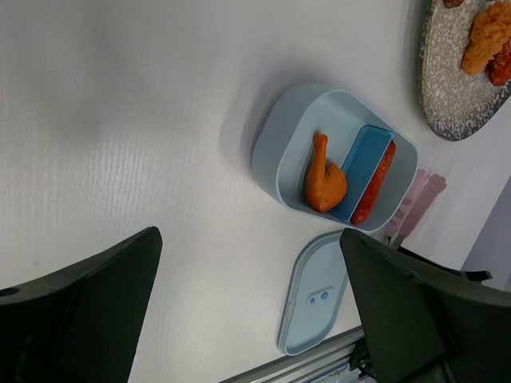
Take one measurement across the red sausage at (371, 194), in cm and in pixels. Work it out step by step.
True span ≈ 8.7 cm
Edges: (356, 224), (395, 148)
Apparent span = √((395 - 356)² + (224 - 148)²) = 85 px
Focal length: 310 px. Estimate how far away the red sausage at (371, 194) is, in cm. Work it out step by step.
Depth = focal length · true span / apparent span = 310 · 8.7 / 85 = 31.7 cm
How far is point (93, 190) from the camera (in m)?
0.200
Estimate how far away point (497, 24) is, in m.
0.315
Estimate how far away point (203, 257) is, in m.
0.274
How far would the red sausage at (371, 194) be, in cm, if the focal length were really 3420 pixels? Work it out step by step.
Depth = focal length · true span / apparent span = 3420 · 8.7 / 85 = 350.0 cm
